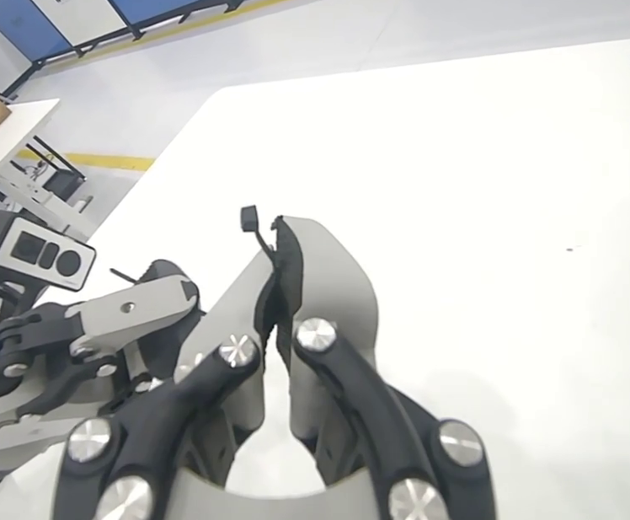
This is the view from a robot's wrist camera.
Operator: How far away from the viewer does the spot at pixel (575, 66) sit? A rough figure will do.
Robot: 36 centimeters
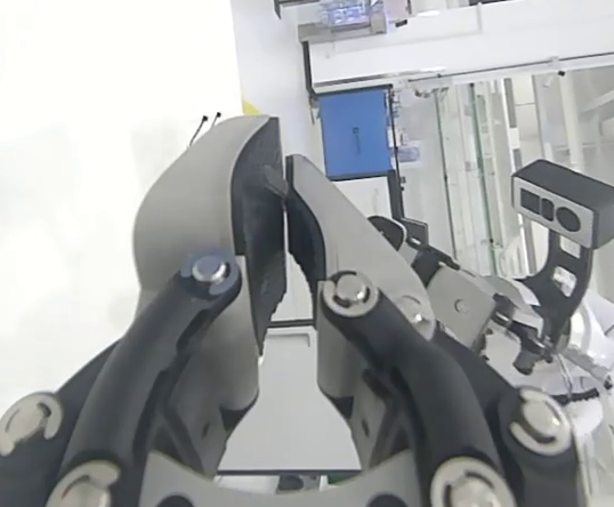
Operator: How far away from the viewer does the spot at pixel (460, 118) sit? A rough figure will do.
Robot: 472 centimeters
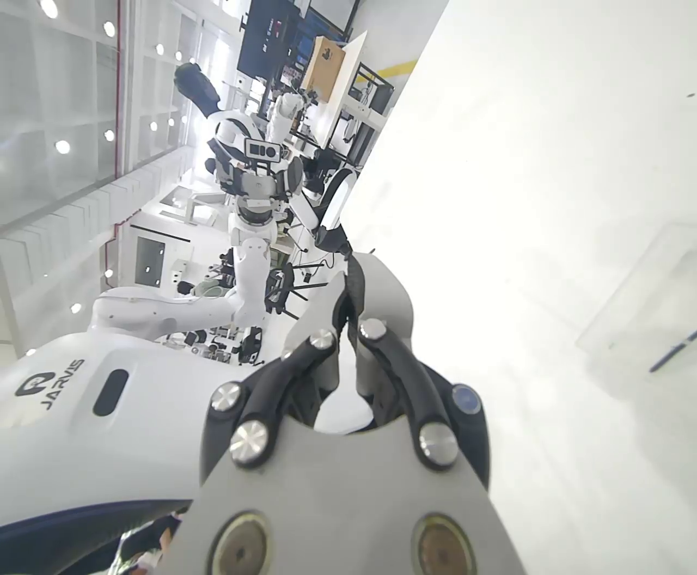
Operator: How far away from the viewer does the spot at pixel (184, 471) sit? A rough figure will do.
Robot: 33 centimeters
